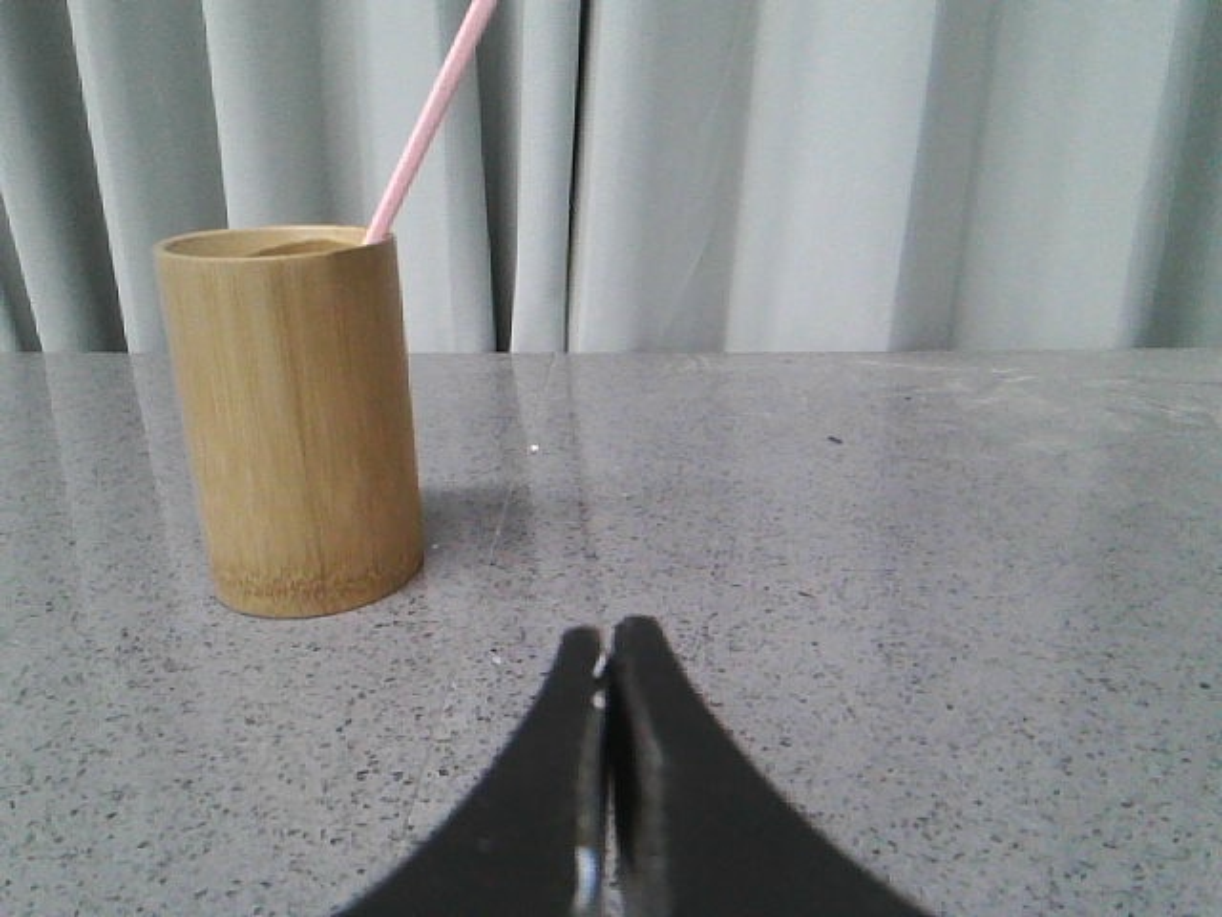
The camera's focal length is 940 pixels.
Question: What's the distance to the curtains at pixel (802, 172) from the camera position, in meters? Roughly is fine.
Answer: 0.67 m or so.

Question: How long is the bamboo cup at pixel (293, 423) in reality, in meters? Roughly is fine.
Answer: I make the bamboo cup at pixel (293, 423) about 0.15 m.

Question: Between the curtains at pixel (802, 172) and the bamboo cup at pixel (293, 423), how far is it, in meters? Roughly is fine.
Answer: Around 0.47 m.

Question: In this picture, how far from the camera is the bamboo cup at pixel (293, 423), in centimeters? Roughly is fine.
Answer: Around 31 cm.

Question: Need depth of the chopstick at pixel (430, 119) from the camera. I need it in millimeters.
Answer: Estimated at 327 mm.

